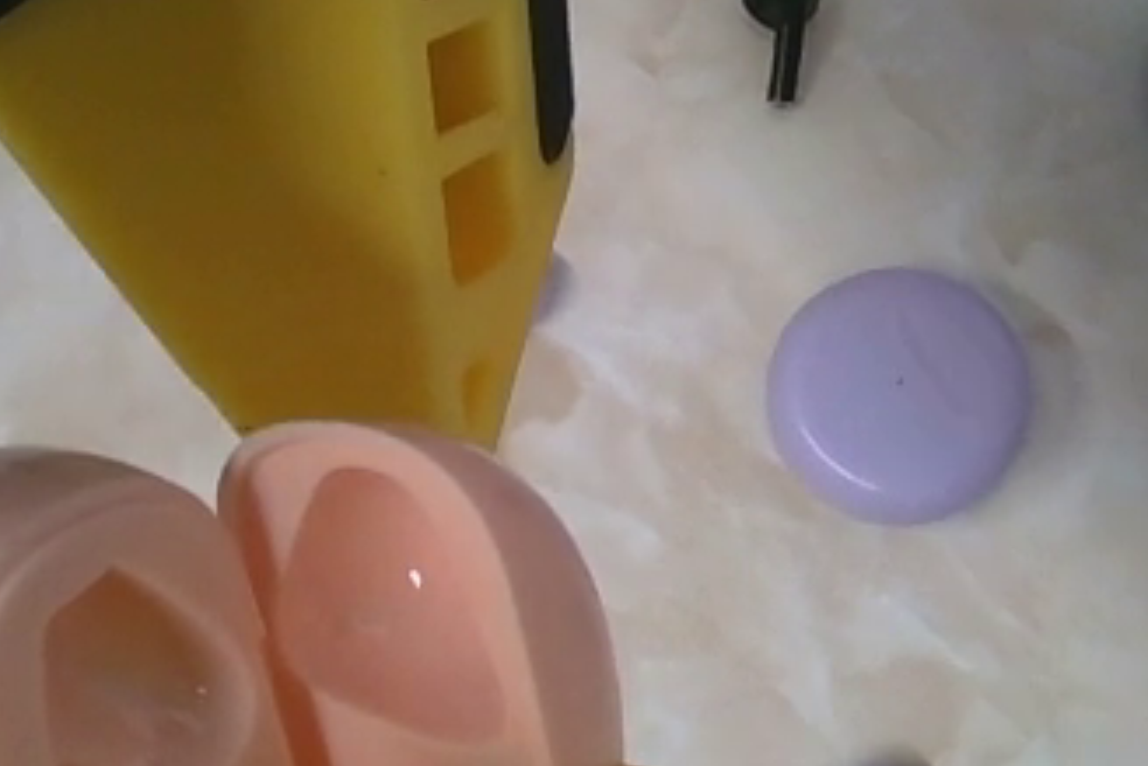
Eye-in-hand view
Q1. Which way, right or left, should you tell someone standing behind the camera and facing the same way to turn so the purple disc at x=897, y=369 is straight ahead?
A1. Right.

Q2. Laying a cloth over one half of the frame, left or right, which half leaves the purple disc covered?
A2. Right.

